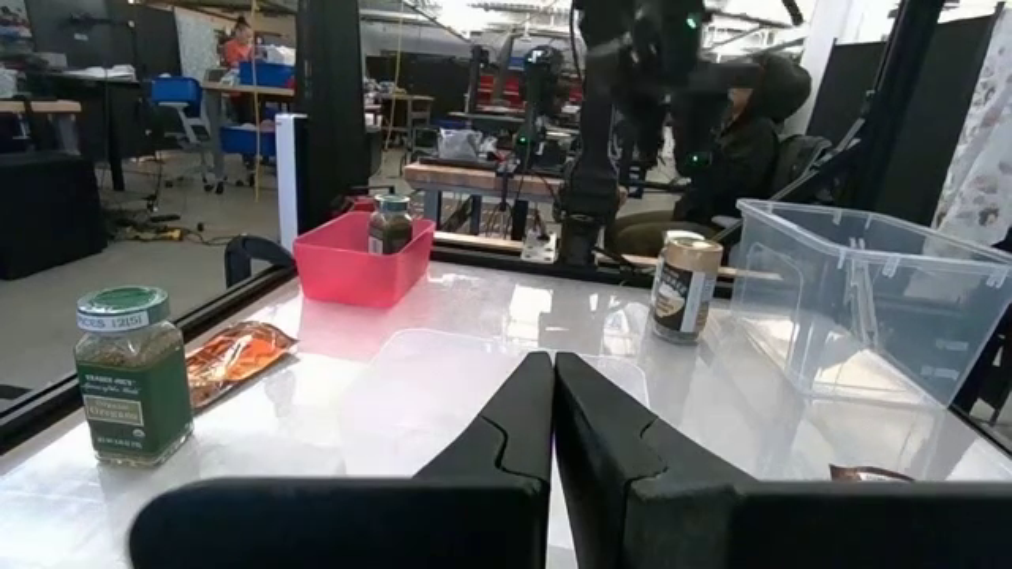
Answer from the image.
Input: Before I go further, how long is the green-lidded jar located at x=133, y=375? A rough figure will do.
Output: 11 centimetres
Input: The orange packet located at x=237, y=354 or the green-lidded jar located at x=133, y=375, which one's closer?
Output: The green-lidded jar
